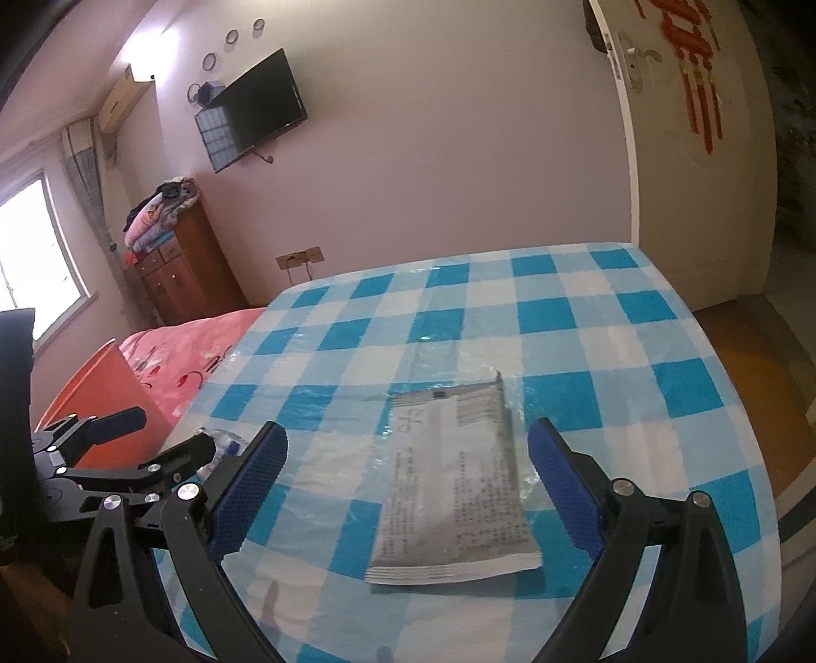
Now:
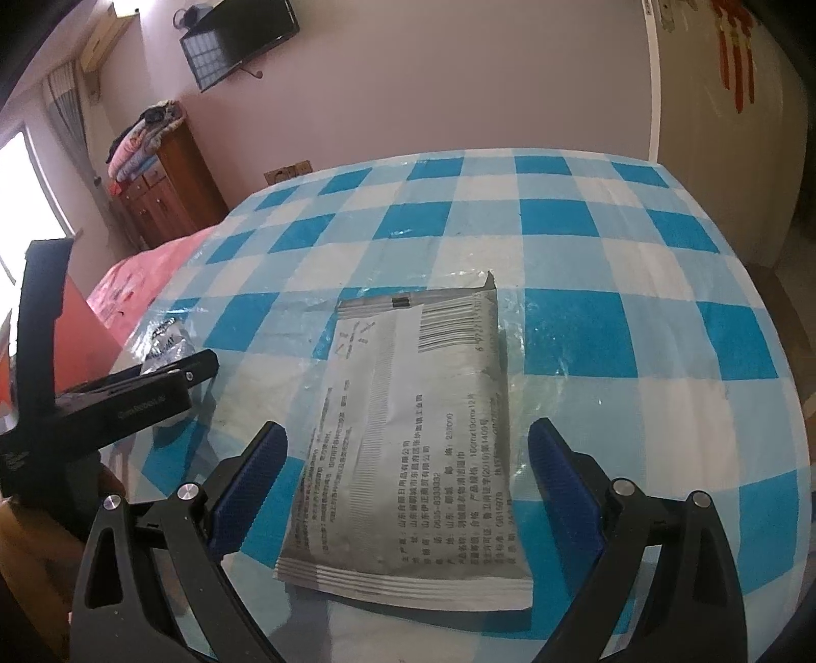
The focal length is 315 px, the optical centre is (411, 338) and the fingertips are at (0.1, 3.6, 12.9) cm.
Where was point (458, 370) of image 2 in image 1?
[484, 434]
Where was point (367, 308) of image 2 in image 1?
[415, 399]
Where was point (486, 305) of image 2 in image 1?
[497, 393]
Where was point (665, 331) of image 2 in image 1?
[625, 392]
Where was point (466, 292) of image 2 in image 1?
[484, 386]
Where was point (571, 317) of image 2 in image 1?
[556, 393]
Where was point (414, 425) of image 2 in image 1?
[460, 468]
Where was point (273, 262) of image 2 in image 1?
[324, 359]
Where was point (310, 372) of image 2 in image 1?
[376, 444]
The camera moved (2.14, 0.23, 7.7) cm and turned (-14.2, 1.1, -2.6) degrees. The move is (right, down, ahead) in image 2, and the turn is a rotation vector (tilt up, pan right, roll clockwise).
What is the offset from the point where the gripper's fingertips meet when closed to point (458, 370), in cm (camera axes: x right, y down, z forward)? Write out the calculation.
Same point in image 1: (484, 434)
Lens distortion: too large to triangulate
Estimated depth ≈ 11.2 cm
Right of the camera = (x - centre x) * depth / focal length = (458 - 411) * 11.2 / 315 = 1.7 cm
Down from the camera = (y - centre y) * depth / focal length = (370 - 338) * 11.2 / 315 = 1.1 cm
From the fingertips = (right, down, depth) - fingertips = (1.7, 1.1, 11.2) - (0.1, 3.6, 12.9) = (1.6, -2.5, -1.7) cm
Between the fingers? no
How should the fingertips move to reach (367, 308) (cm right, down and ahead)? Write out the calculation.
Same point in image 1: (415, 399)
Lens distortion: small
Corrected for the turn = (415, 399) rotated by (14.2, -1.1, 2.6) degrees = (408, 320)
Shift in x = 408 - 367 = 41 px
Pixels from centre = 408 - 411 = -3 px
Depth = (focal length * move right - pixels from centre * move ahead) / shift = (315 * 2.14 - (-3) * 7.7) / 41 = (674.1 - (-23.1)) / 41 = 697.2 / 41 = 17.0 cm
Right of the camera = (x - centre x) * depth / focal length = (367 - 411) * 17.0 / 315 = -2.4 cm
Down from the camera = (y - centre y) * depth / focal length = (308 - 338) * 17.0 / 315 = -1.6 cm
From the fingertips = (right, down, depth) - fingertips = (-2.4, -1.6, 17.0) - (0.1, 3.6, 12.9) = (-2.5, -5.2, 4.1) cm
Between the fingers? no
